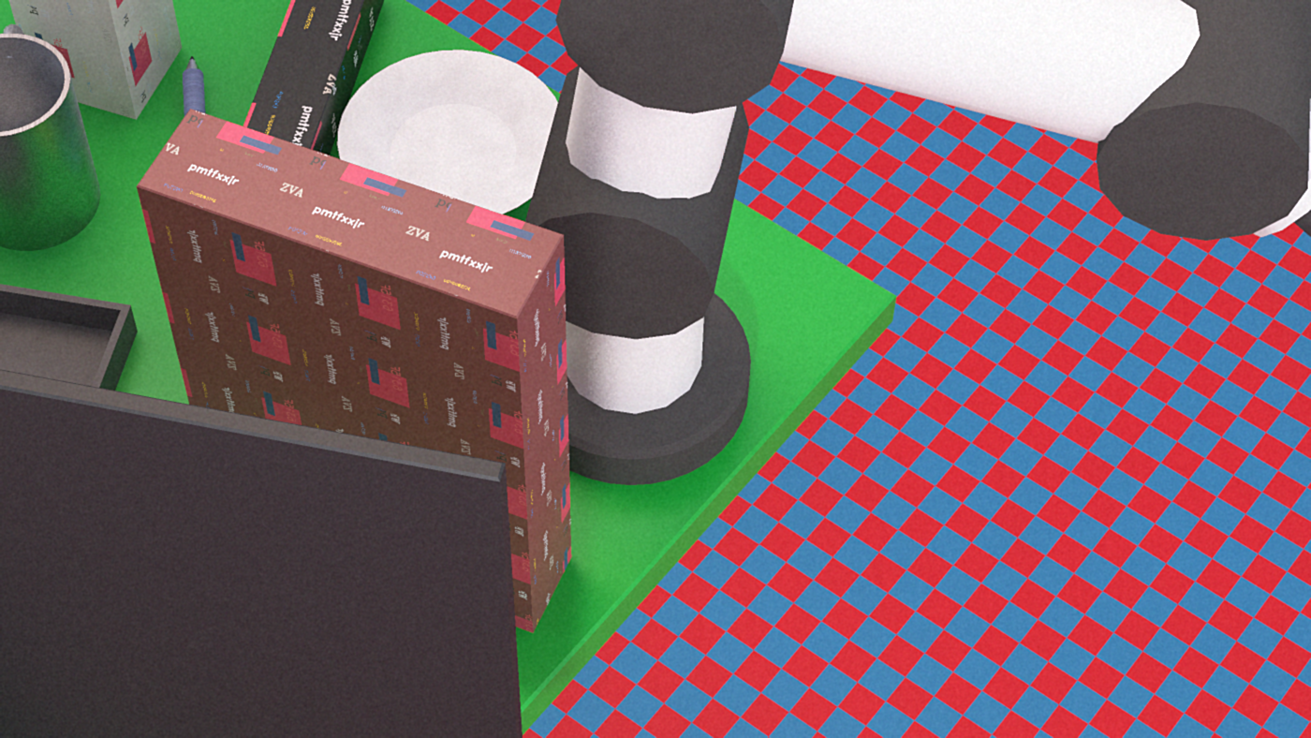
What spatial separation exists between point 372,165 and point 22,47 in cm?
22.0

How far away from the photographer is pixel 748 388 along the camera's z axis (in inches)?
57.24

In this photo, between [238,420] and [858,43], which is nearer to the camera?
[238,420]

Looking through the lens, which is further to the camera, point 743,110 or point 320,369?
point 743,110

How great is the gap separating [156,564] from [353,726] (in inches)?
5.05

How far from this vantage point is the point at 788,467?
249.0cm

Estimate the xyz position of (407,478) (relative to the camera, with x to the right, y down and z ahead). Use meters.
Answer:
(-0.087, 0.038, 0.882)

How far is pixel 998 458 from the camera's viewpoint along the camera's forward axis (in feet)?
8.202

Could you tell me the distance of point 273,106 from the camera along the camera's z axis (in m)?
1.542

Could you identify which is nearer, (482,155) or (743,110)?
(743,110)

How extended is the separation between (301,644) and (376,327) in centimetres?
23.2

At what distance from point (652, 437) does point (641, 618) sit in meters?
0.996

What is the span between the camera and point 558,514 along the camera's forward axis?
4.412 ft

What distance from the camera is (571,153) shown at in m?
1.278

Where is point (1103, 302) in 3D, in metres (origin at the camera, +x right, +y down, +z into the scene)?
(0.466, -0.070, 2.614)

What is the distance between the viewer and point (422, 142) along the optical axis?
1.576 meters

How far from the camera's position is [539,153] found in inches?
61.45

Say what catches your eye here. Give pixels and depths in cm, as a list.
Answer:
- plate (452, 126): 158.4 cm
